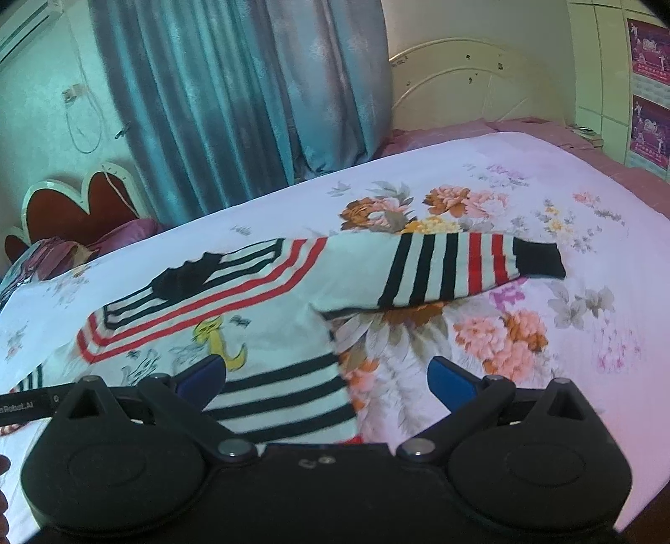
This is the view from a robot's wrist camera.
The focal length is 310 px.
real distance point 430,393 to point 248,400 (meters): 0.191
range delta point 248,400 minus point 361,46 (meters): -0.892
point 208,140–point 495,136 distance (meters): 1.368
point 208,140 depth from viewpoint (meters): 1.437
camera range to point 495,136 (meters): 0.715
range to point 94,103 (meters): 1.169
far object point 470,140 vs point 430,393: point 470,140
